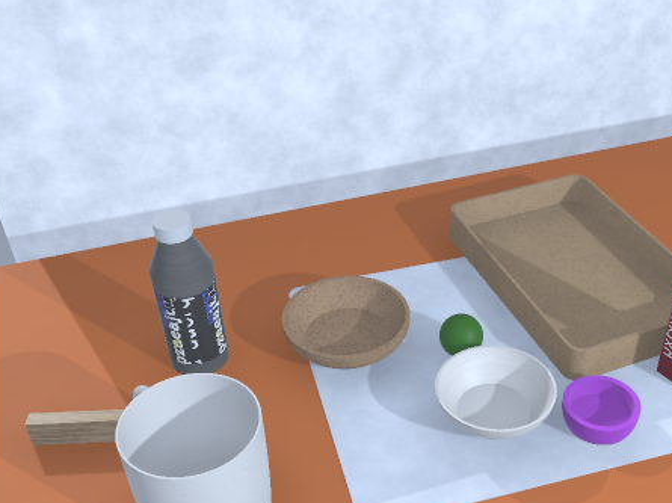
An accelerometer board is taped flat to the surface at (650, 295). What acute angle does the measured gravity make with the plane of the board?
90°
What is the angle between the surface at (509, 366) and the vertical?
32°
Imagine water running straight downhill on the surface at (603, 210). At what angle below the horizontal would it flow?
89°
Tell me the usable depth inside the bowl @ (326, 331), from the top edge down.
25 mm
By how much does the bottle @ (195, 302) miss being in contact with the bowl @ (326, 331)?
51 mm
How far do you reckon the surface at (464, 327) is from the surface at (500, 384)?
59 mm
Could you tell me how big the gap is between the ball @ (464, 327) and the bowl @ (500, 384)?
15 mm
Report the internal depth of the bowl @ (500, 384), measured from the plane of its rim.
28 mm
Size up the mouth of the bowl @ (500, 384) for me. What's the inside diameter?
95 mm
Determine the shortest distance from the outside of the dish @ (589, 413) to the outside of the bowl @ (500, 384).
10 mm
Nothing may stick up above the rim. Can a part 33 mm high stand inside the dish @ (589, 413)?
No
